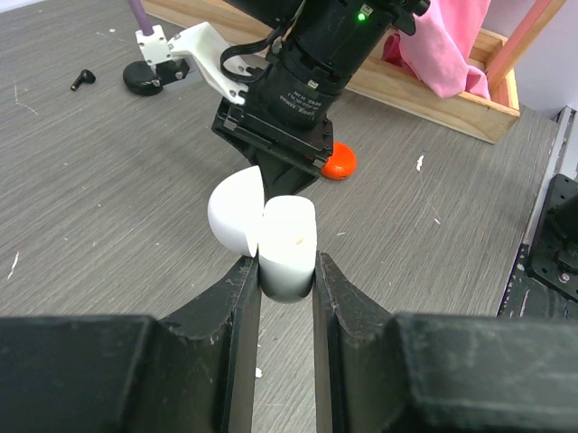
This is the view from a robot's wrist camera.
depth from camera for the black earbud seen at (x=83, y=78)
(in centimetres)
41.4cm
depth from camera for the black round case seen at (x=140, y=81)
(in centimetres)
41.4cm
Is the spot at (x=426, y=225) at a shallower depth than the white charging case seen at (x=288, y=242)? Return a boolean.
false
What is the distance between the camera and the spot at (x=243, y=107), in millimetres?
263mm
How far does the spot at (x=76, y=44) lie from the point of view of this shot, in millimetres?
453mm
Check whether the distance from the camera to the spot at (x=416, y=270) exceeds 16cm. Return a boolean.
true
